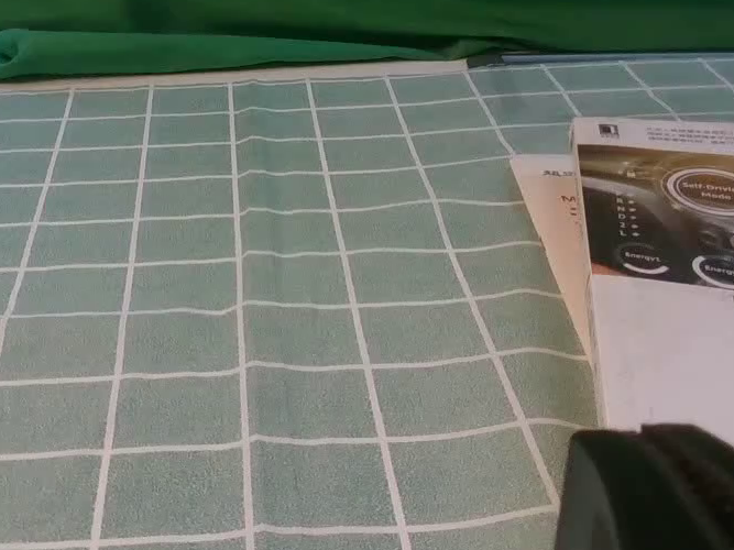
which farther the spot at x=222, y=450 or the spot at x=491, y=234: spot at x=491, y=234
which farther the spot at x=319, y=299 or the spot at x=67, y=507: spot at x=319, y=299
which farther the spot at x=200, y=447 or the spot at x=77, y=114: spot at x=77, y=114
depth at the spot at x=598, y=74 (millimeters): 601
the spot at x=67, y=507–the spot at x=222, y=450 distance (millimeters): 53
Distance (the spot at x=598, y=74, the spot at x=491, y=234) (millimeters): 202
